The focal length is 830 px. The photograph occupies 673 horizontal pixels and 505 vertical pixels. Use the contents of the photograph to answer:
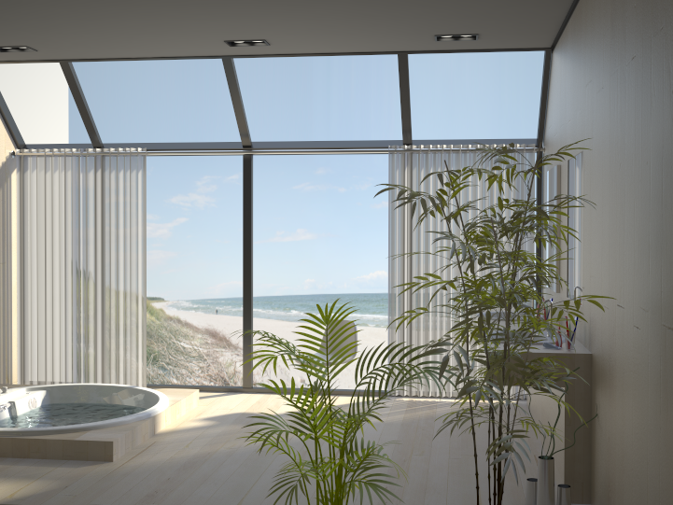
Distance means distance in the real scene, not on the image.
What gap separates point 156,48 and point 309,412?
372 centimetres

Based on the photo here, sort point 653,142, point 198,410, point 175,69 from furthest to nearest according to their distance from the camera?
point 175,69
point 198,410
point 653,142

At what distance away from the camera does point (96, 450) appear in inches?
199

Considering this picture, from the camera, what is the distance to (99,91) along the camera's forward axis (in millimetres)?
16159

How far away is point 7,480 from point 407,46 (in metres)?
3.90

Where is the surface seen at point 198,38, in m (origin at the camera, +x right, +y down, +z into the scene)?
(-0.98, -1.51, 5.86)

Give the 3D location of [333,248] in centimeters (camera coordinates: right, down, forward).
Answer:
(-6, -8, 1734)

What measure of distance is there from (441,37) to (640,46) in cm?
289

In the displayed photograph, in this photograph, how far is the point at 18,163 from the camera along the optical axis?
7.30m

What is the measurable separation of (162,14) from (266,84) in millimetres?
12176

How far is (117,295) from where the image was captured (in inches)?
284

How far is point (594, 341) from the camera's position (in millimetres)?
4127

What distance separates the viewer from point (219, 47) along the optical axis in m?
6.13

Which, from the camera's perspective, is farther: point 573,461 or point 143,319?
point 143,319

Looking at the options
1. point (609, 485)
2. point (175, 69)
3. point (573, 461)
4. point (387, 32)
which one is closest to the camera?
point (609, 485)

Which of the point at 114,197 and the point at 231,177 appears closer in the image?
the point at 114,197

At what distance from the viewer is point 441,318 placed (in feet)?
22.2

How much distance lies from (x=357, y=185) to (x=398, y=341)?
34.9 feet

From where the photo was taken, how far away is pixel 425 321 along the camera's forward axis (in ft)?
22.4

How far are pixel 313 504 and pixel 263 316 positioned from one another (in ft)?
43.2

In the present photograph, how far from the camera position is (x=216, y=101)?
17.0 meters

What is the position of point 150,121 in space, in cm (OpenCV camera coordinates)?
(-372, -262, 1664)

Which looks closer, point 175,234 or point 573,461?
point 573,461
